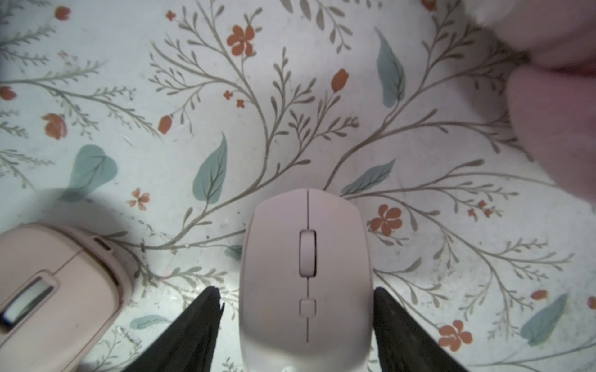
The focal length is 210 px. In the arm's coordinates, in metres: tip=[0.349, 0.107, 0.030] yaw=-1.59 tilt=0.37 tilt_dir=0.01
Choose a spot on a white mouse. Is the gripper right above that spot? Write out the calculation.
White mouse: pixel (295, 341)
Where the gripper would land: (296, 301)
Offset right in the image ~ -0.001 m
Offset up in the image ~ -0.003 m
Image right, in the arm's axes = (cos(yaw), sin(yaw)) = (cos(-1.59), sin(-1.59)) = (-0.019, -1.000)
Image up, in the arm's axes = (-sin(yaw), cos(yaw)) = (1.000, -0.019)
Move = offset right * image right + offset up * image up = -0.001 * (-0.019, -1.000) + (-0.003) * (1.000, -0.019) = (-0.003, 0.001) m
Target = tip + move = (0.349, 0.107) + (-0.003, 0.001) = (0.346, 0.108) m
Length of the move = sqrt((-0.003)**2 + 0.001**2) = 0.003 m
Lined up (within 0.02 m)? 0.003 < 0.02, so yes
